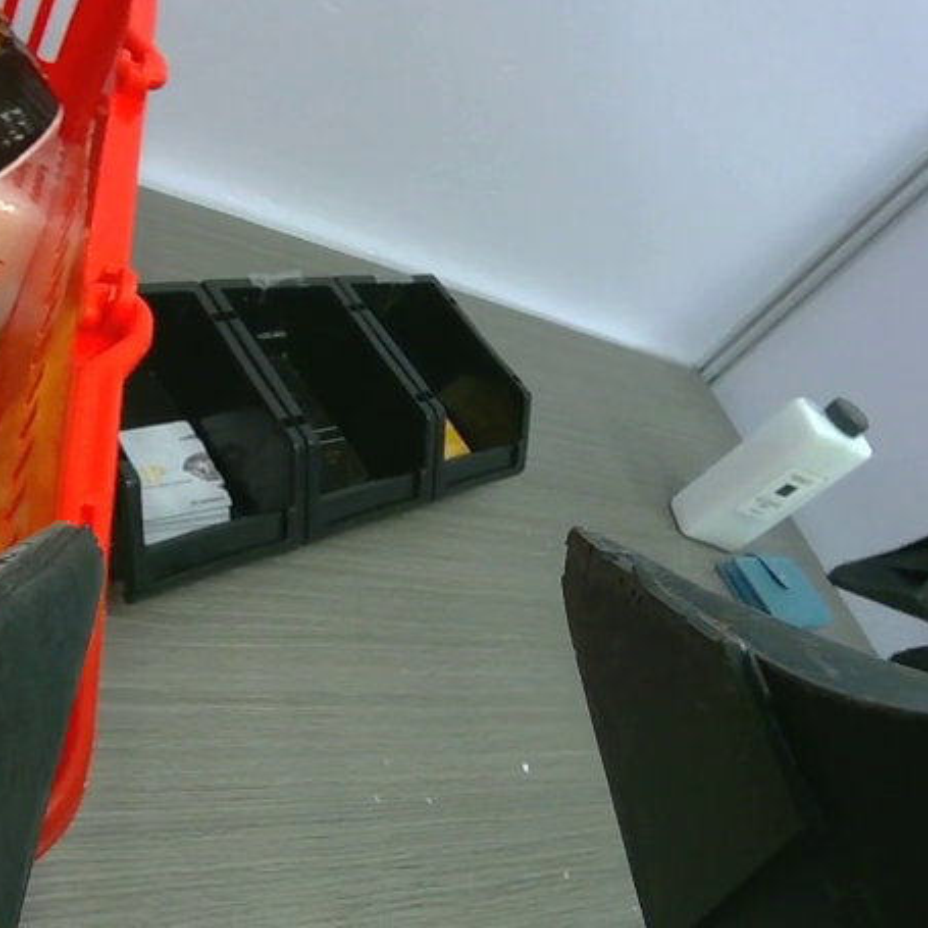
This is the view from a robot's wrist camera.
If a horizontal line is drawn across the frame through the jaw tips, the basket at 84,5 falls above it.
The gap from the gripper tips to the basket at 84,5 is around 15.0 inches.
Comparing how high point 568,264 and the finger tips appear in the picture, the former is higher.
